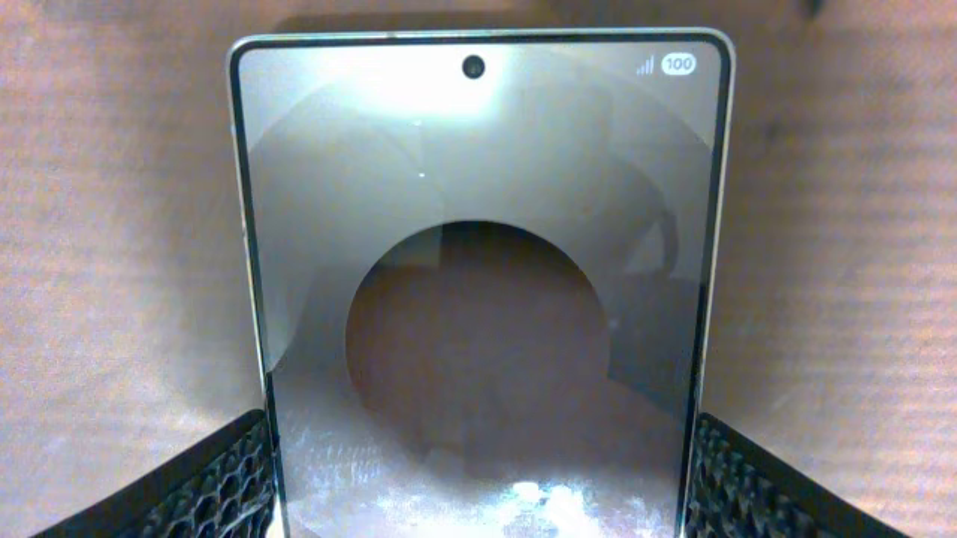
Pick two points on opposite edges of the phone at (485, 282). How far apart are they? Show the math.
True size: about 8.4 cm
Edges: (251, 282), (711, 282)
Size in the image = 711 - 251 = 460 px
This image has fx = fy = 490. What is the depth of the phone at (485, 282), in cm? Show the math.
Depth = focal length * true size / size in the image = 490 * 8.4 / 460 = 8.9 cm
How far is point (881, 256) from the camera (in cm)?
8.7
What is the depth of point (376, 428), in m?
0.096
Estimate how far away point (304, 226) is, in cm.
8.7
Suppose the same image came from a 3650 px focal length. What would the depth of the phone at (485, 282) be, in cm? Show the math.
Depth = focal length * true size / size in the image = 3650 * 8.4 / 460 = 66.7 cm
